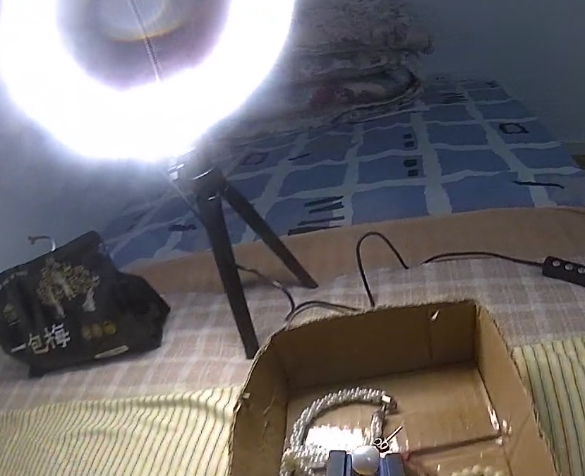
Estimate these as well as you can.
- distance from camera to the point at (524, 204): 0.539m
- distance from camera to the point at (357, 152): 0.878m
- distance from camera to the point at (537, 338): 0.315m
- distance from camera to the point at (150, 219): 0.887m
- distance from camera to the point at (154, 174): 1.183m
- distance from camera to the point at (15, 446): 0.384m
